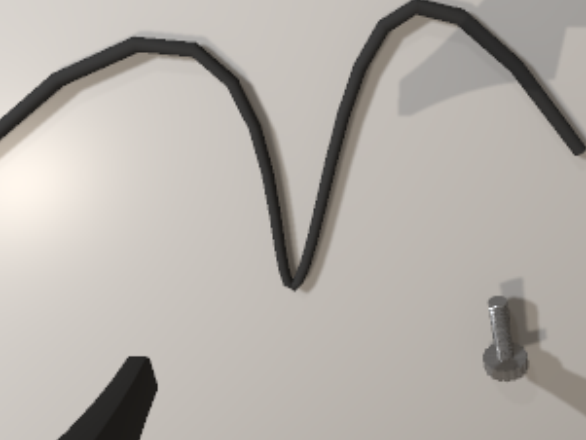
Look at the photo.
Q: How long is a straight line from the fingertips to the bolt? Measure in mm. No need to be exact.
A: 118 mm
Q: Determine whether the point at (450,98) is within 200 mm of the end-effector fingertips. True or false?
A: True
